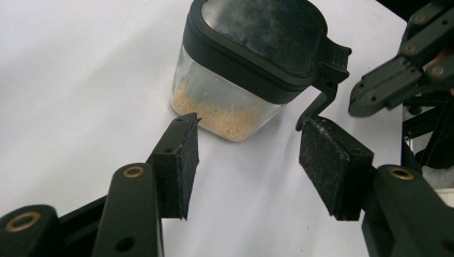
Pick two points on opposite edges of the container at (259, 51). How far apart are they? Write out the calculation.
Actual size ≈ 10.7 cm
Opposite edges: (176, 70), (346, 70)
Size in pixels = 346 - 176 = 170 px
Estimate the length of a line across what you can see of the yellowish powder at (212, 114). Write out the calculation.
Actual size ≈ 6.3 cm
Opposite edges: (172, 103), (255, 126)
Size in pixels = sqrt((255 - 172)^2 + (126 - 103)^2) = 86 px
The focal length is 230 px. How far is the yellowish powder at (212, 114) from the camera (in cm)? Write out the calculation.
Distance from the camera = focal length * actual size / size in pixels = 230 * 6.3 / 86 = 16.8 cm
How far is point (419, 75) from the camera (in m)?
0.13
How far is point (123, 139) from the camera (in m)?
0.16
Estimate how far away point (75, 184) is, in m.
0.14
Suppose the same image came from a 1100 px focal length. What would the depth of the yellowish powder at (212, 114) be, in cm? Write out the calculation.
Distance from the camera = focal length * actual size / size in pixels = 1100 * 6.3 / 86 = 80.6 cm
